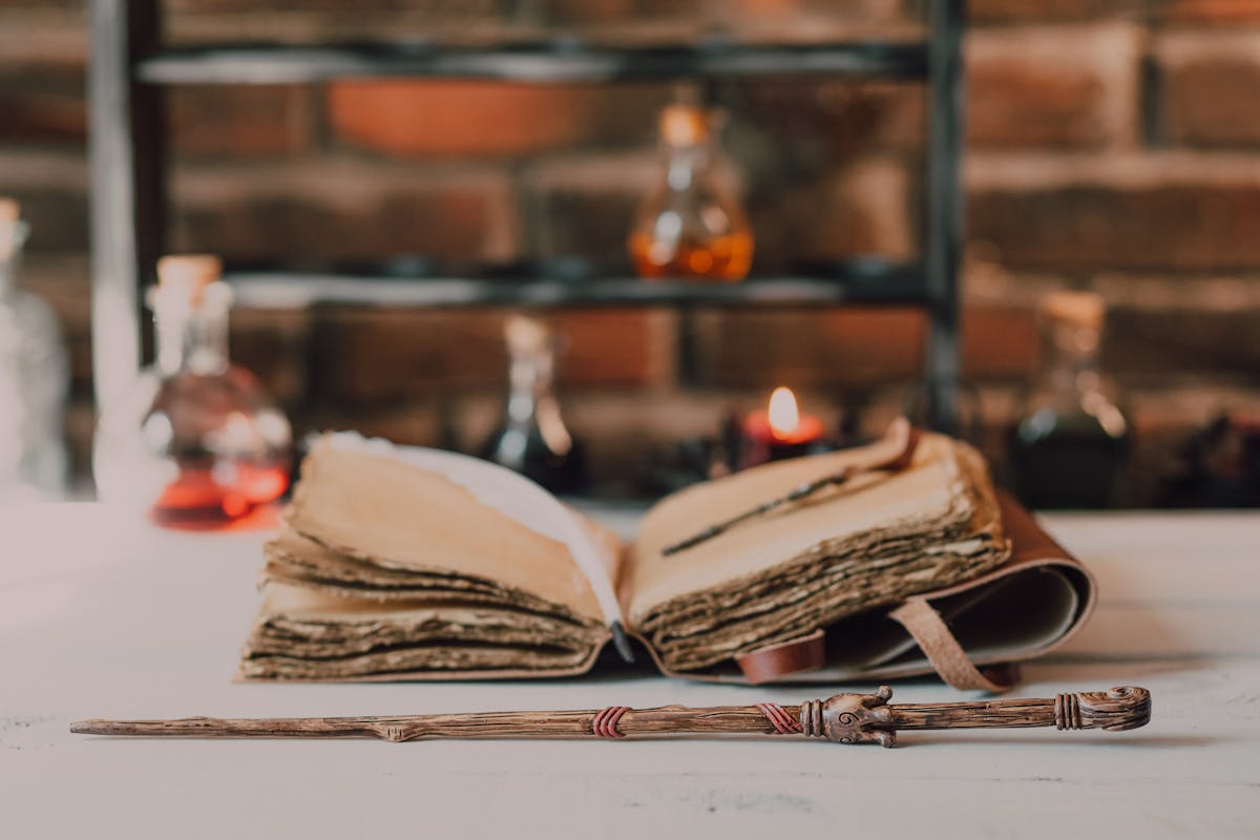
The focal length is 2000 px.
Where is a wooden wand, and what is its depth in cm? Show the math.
Position in the image: (698, 723)
Edges: (70, 731), (1145, 708)
Apparent span = sqrt((1145 - 70)^2 + (731 - 708)^2) = 1075 px
Actual span ≈ 36.0 cm
Depth = focal length * actual span / apparent span = 2000 * 36.0 / 1075 = 67.0 cm
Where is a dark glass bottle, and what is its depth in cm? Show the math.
Position in the image: (1071, 416)
Edges: (1069, 506), (1073, 292)
Apparent span = sqrt((1073 - 1069)^2 + (506 - 292)^2) = 214 px
Actual span ≈ 11.0 cm
Depth = focal length * actual span / apparent span = 2000 * 11.0 / 214 = 102.8 cm
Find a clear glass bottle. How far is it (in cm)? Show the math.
Position in the image: (191, 415)
Edges: (189, 256), (194, 528)
Apparent span = sqrt((194 - 189)^2 + (528 - 256)^2) = 272 px
Actual span ≈ 12.8 cm
Depth = focal length * actual span / apparent span = 2000 * 12.8 / 272 = 94.1 cm
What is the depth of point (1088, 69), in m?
1.158
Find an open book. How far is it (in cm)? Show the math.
Position in the image: (675, 586)
Edges: (266, 573), (1085, 573)
Apparent span = 1085 - 266 = 819 px
Actual span ≈ 29.5 cm
Depth = focal length * actual span / apparent span = 2000 * 29.5 / 819 = 72.0 cm
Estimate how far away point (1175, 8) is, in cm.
115.0
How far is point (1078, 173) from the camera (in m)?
1.172
